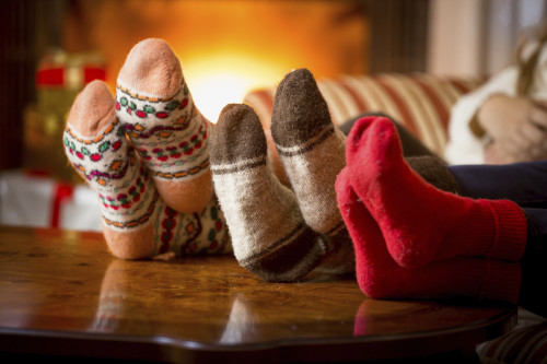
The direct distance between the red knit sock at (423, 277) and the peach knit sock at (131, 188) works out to 355 millimeters.
